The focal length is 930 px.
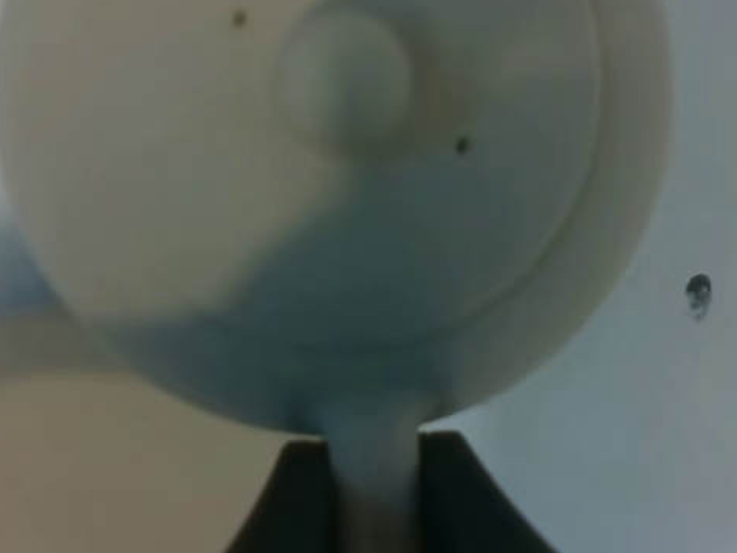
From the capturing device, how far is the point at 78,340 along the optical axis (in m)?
0.159

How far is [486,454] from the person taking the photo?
195 mm

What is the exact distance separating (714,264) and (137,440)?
4.82 inches

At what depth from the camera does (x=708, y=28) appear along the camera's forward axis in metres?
0.187

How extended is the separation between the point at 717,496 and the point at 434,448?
0.418ft

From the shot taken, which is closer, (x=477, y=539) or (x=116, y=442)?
(x=477, y=539)

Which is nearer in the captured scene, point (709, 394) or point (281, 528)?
point (281, 528)

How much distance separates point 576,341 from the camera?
0.636 ft

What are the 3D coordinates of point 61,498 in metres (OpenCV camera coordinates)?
(-0.054, 0.039, 0.163)

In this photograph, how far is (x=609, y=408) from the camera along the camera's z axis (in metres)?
0.201

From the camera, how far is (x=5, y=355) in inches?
6.18

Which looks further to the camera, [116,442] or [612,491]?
[612,491]

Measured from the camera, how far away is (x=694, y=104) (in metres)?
0.190

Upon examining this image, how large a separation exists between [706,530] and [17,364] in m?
0.153

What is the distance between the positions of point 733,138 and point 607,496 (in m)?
0.080

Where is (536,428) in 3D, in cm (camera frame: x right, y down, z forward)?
(3.5, 3.1, 19.7)

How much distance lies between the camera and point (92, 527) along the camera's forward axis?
16.5 centimetres
